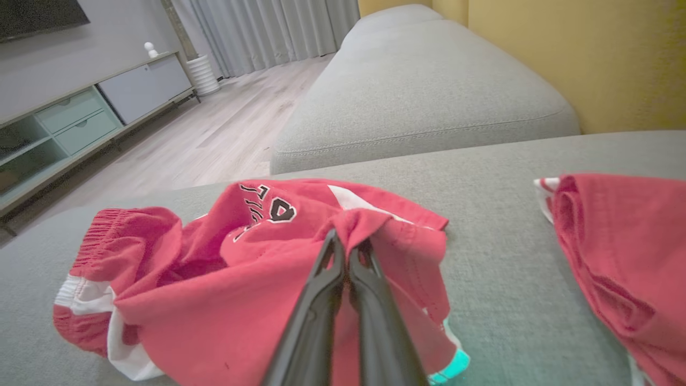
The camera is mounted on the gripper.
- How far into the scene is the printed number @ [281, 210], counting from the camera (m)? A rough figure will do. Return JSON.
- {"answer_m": 0.16}
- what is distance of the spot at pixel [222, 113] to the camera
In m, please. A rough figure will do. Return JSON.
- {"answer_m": 2.14}
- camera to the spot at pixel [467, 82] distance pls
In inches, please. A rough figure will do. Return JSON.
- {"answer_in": 19}
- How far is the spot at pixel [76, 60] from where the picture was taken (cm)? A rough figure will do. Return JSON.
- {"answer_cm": 185}
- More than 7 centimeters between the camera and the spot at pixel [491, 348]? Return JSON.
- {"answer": true}
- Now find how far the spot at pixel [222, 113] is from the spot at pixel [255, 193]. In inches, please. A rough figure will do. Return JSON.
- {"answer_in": 91}
